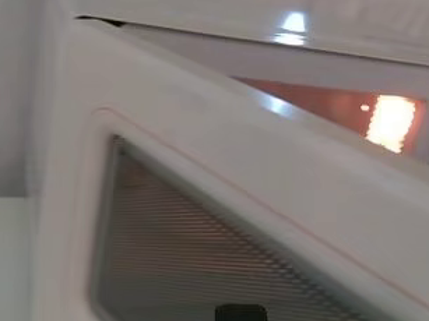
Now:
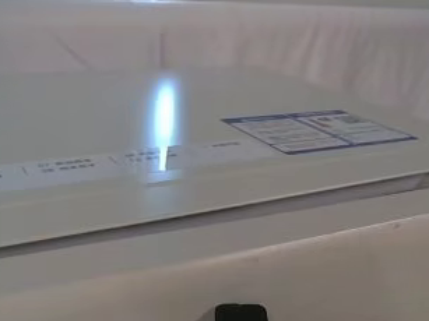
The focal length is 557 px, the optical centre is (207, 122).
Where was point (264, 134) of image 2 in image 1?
[385, 44]
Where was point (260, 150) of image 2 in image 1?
[384, 47]
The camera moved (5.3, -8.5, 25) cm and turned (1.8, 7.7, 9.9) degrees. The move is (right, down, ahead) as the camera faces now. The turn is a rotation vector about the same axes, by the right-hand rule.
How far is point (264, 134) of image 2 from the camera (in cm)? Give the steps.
Match in image 1: (385, 44)
Lens distortion: small
Without the rotation = (385, 44) rotated by (-1.8, -7.7, -9.9) degrees = (291, 42)
Parallax in y = 42 - 134 = -92 px
Pixels from centre = 42 - 122 = -80 px
Depth = (focal length · move down - pixels from centre · move ahead) / parallax = (557 · (-8.5) - (-80) · 25) / (-92) = (-4734.5 - (-2000)) / (-92) = -2734.5 / (-92) = 29.7 cm
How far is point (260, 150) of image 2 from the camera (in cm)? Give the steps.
Match in image 1: (384, 47)
Lens distortion: small
Without the rotation = (384, 47) rotated by (-1.8, -7.7, -9.9) degrees = (291, 45)
Parallax in y = 45 - 150 = -105 px
Pixels from centre = 45 - 122 = -77 px
Depth = (focal length · move down - pixels from centre · move ahead) / parallax = (557 · (-8.5) - (-77) · 25) / (-105) = (-4734.5 - (-1925)) / (-105) = -2809.5 / (-105) = 26.8 cm
